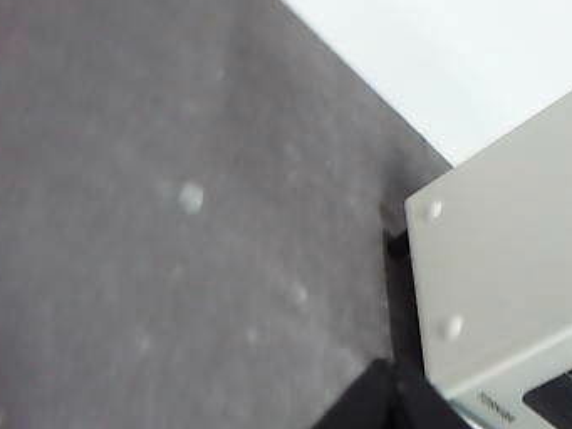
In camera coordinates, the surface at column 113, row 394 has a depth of 33 cm.
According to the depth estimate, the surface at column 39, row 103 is 40 cm from the camera.
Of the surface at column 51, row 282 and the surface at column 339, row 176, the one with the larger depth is the surface at column 339, row 176.
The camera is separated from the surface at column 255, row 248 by 47 cm.
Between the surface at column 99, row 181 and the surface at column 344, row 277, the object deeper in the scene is the surface at column 344, row 277.
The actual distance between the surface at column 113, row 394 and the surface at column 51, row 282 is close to 5 cm.
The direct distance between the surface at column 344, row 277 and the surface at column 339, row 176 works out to 11 cm.
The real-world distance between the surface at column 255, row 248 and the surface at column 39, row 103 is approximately 15 cm.
